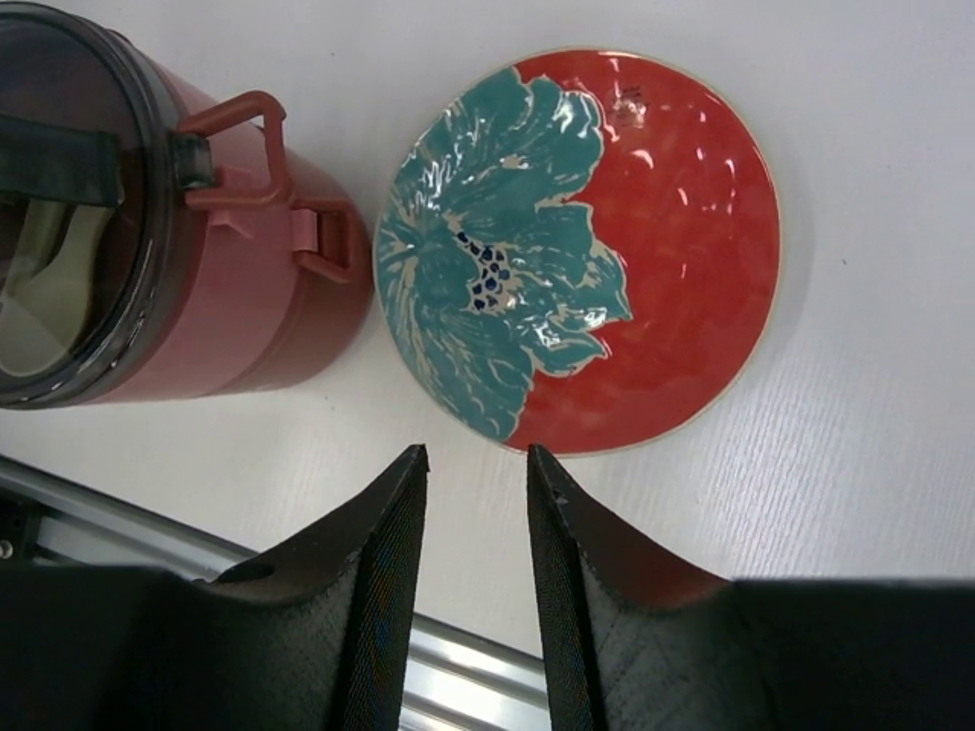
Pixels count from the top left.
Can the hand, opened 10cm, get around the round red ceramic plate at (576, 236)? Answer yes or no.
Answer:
No
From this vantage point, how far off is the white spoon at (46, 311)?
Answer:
~21.5cm
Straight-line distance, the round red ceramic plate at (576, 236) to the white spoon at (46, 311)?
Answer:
~24.3cm
